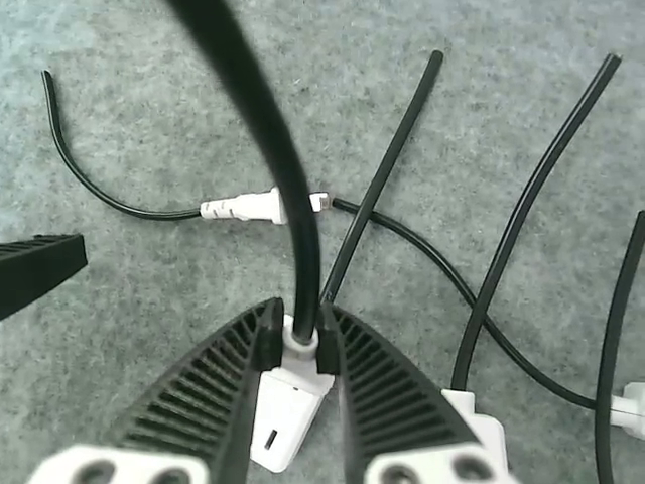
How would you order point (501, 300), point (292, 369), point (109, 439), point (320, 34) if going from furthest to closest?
point (320, 34) → point (501, 300) → point (292, 369) → point (109, 439)

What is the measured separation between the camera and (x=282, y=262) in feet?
0.641

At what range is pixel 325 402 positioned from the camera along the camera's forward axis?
18.3cm

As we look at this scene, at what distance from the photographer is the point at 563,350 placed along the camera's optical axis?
0.569 feet

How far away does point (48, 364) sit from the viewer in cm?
19.8

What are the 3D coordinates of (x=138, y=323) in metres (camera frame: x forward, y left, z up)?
(0.197, 0.077, -0.037)

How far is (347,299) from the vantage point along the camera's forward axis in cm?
18.9

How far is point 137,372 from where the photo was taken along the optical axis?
193mm

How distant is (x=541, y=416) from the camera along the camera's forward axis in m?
0.170

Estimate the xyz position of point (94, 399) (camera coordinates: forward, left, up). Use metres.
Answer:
(0.192, 0.093, -0.068)

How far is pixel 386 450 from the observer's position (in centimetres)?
8.1

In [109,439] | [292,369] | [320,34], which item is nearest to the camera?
[109,439]

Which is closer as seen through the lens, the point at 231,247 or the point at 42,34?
the point at 231,247

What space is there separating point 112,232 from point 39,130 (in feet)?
0.226

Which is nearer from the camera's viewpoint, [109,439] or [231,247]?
[109,439]

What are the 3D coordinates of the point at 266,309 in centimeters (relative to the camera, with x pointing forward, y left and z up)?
(12.5, 1.4, -2.0)

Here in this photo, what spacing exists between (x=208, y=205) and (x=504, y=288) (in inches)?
4.99

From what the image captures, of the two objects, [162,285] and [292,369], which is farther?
[162,285]

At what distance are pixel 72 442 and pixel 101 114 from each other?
14.8cm

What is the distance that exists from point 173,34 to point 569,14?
0.611 ft

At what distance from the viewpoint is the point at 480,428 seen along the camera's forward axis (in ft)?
0.506

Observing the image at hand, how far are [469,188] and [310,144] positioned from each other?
71 millimetres

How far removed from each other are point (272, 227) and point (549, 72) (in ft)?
0.452
